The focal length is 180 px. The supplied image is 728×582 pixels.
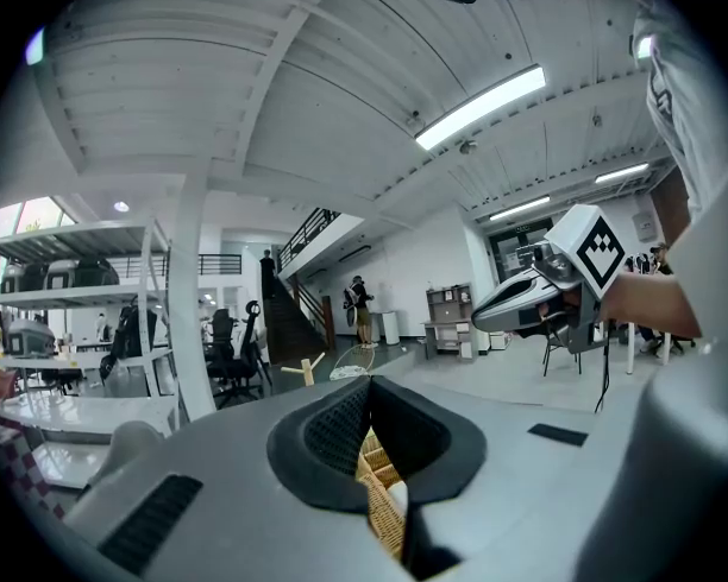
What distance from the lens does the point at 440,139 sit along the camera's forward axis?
1.211 metres

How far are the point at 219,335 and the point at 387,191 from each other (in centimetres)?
338.6

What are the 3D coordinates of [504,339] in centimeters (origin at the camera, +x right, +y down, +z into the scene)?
(254.5, 89.8, 272.1)

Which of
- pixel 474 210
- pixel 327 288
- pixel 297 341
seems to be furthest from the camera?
pixel 327 288

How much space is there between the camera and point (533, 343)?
2423mm

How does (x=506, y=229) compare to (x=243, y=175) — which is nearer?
(x=243, y=175)

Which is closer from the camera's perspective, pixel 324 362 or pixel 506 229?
pixel 324 362

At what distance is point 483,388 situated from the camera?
174.3cm

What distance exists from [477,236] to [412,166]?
245.8 cm

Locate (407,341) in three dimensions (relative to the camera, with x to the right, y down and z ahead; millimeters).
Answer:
(942, 1109, 3804)

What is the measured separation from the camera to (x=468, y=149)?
1.312 metres

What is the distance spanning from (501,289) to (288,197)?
243.0 centimetres

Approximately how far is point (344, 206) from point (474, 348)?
3088 millimetres

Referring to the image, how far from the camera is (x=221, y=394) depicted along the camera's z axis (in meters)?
1.531

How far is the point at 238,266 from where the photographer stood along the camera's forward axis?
20.319 ft

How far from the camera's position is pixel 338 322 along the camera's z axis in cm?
572.6

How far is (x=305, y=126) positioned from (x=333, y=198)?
1.072 meters

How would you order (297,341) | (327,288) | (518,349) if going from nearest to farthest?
(518,349) < (297,341) < (327,288)

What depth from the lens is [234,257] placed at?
6.078 m

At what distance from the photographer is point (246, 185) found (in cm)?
164.7

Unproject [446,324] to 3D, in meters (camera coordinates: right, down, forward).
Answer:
(1.497, 0.625, 3.076)

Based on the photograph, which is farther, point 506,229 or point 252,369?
point 506,229

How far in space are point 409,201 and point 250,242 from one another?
6617 millimetres
